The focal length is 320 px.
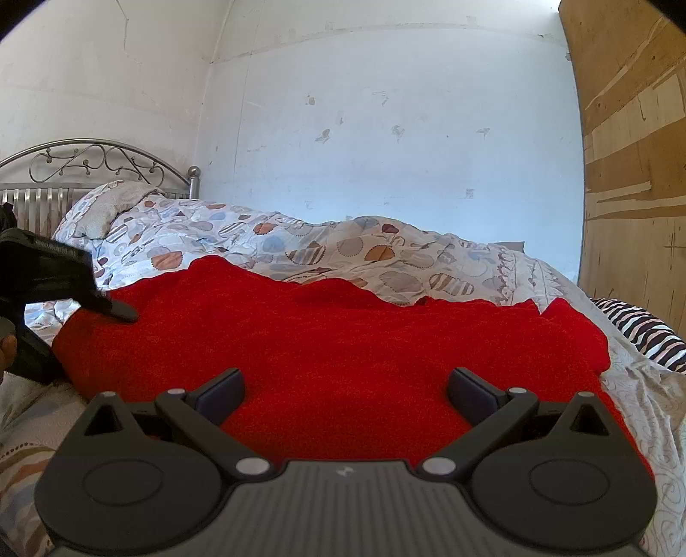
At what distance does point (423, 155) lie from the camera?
144.8cm

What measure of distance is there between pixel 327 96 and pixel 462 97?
75.1 cm

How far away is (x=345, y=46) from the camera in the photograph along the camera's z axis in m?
1.45

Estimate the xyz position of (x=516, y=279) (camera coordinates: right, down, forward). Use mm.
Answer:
(319, -35, 539)

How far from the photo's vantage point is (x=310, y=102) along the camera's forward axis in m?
1.58

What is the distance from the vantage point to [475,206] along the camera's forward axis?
1.41m

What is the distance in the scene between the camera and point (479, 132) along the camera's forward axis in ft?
4.36

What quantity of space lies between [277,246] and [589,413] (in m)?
0.69

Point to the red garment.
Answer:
[343, 334]

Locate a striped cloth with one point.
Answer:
[643, 329]

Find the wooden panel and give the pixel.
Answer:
[635, 172]

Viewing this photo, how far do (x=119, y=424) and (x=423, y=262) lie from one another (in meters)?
0.60

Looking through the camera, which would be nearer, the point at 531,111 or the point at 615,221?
the point at 615,221

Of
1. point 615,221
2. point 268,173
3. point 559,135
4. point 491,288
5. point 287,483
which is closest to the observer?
point 287,483

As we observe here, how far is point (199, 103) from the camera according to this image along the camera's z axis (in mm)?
1782

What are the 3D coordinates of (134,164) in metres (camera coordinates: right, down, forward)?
(-1.220, -0.768, 1.402)

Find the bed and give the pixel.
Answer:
(635, 386)

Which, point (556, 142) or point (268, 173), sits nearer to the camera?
point (556, 142)

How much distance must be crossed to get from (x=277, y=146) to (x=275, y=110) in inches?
9.82

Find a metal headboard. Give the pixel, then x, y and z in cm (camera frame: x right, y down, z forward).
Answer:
(94, 167), at (-131.5, -68.3, 115.7)

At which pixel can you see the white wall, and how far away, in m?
(386,129), 1.480 m

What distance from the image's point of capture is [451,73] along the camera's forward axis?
130.5 centimetres

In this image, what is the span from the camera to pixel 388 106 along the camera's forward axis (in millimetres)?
1452
